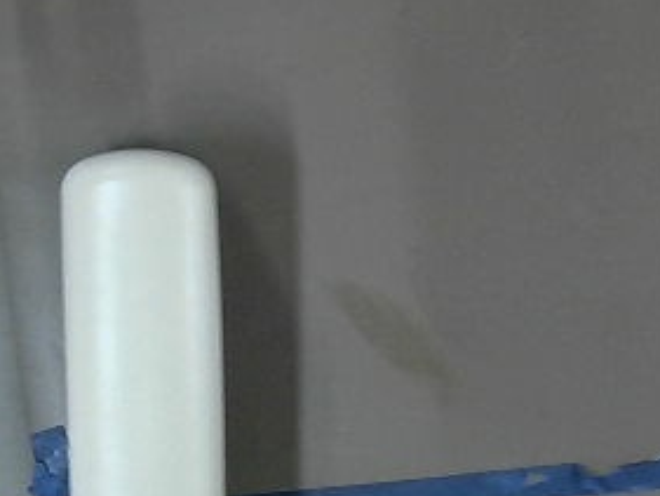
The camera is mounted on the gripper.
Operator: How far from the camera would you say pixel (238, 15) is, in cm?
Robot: Roughly 29.8 cm.
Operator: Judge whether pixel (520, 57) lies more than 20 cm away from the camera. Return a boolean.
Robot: True
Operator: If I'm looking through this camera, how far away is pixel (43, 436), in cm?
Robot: Roughly 29.3 cm.
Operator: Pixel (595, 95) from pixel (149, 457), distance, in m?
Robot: Roughly 0.151 m.
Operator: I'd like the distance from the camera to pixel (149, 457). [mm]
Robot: Roughly 242 mm.
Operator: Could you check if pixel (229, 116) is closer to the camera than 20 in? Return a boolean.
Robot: True
